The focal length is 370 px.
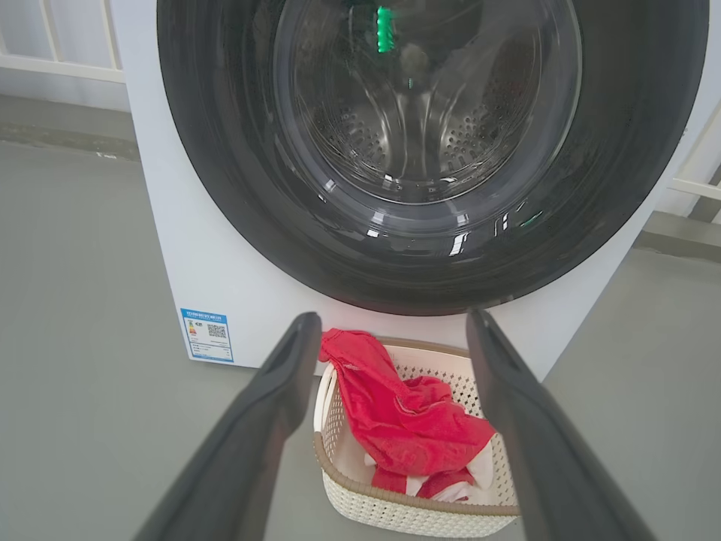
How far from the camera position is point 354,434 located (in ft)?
1.455

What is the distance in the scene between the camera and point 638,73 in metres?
0.281

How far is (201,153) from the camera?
1.204ft

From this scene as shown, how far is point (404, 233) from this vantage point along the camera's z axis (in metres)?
0.437

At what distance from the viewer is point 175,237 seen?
0.464 metres

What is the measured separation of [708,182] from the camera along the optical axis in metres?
1.192

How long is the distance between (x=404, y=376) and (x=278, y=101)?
0.400 metres

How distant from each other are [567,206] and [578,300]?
6.63 inches

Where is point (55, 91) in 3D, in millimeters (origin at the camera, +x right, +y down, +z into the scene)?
(-927, -546, 1148)

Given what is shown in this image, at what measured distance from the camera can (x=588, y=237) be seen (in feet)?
1.198

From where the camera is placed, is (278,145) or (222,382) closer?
(278,145)

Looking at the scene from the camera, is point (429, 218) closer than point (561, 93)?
No

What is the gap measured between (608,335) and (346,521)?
0.684 metres

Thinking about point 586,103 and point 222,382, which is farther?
point 222,382

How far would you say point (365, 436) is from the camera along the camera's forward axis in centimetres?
43.9

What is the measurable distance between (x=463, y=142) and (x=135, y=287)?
2.179 ft

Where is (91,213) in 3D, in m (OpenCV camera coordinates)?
(-0.630, -0.134, 0.906)

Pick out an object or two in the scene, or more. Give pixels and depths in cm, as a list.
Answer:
- perforated steel drum [429,143]: 40.1 cm
